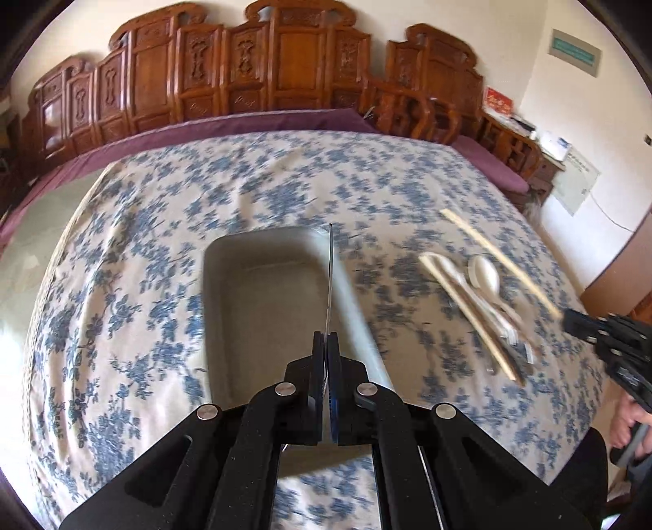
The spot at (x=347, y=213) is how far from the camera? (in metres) The camera is 0.35 metres from the spot at (x=347, y=213).
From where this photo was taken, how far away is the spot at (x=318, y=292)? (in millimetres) 262 millimetres.
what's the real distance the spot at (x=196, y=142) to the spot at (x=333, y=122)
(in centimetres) I'd say 62 centimetres.
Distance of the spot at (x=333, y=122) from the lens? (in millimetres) Depth: 888 millimetres.
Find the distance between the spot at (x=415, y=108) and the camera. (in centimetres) About 72 centimetres.
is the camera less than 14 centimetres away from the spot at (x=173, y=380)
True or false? False
